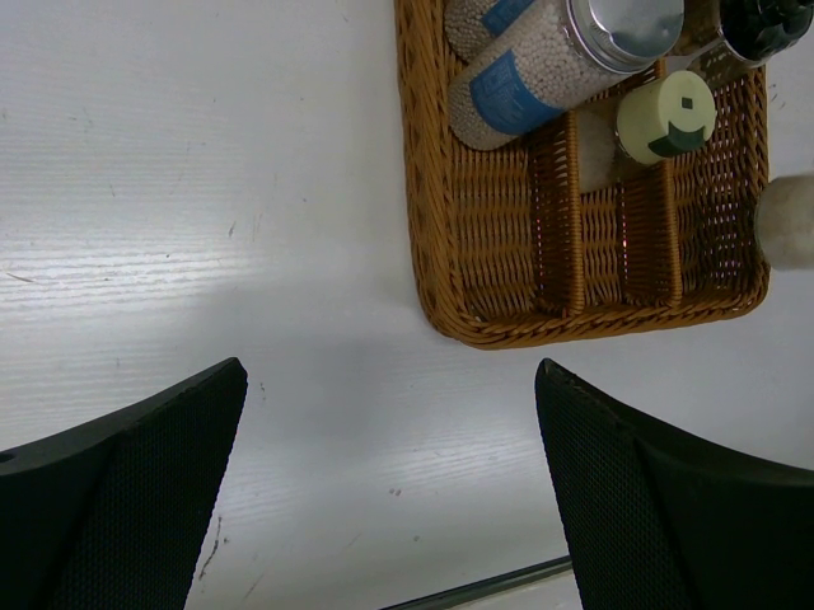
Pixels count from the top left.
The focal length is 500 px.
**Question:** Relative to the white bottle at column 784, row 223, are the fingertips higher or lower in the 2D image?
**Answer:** lower

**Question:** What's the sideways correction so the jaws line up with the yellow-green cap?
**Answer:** right 15.4 cm

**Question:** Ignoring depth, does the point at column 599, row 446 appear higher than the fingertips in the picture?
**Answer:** no

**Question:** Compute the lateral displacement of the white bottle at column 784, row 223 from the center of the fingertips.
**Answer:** right 28.3 cm

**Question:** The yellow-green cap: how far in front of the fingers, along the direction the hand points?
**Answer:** 18.6 cm

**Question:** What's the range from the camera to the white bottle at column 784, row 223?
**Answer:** 36.5 cm

